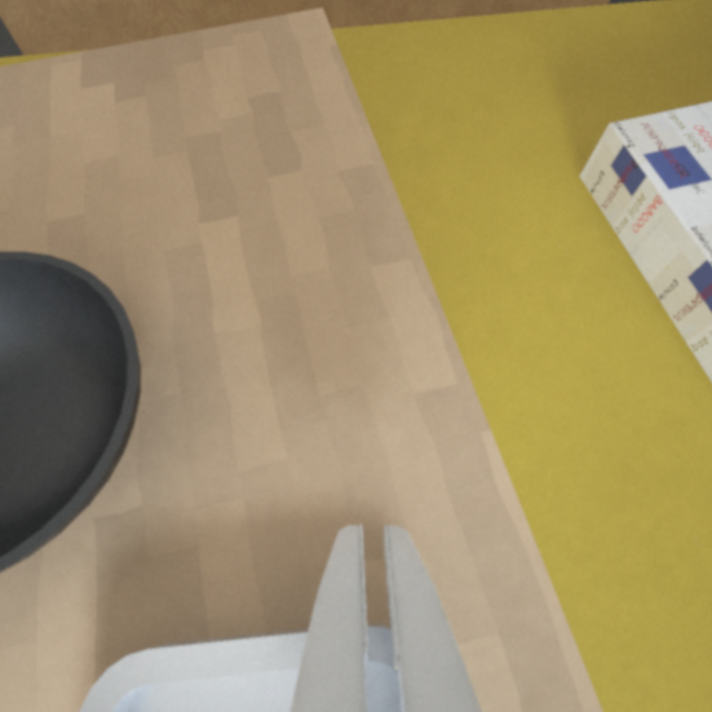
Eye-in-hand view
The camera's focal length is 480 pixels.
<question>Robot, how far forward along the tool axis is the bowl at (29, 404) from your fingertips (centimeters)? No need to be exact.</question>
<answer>about 4 cm</answer>
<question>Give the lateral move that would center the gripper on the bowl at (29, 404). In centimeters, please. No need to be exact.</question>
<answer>11 cm to the left</answer>
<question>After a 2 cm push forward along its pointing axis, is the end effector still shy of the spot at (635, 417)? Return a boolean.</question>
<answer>true</answer>
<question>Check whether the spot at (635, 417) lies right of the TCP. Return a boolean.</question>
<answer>true</answer>
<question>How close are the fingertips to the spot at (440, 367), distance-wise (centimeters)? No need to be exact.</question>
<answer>about 6 cm</answer>
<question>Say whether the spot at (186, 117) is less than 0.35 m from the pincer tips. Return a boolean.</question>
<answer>true</answer>
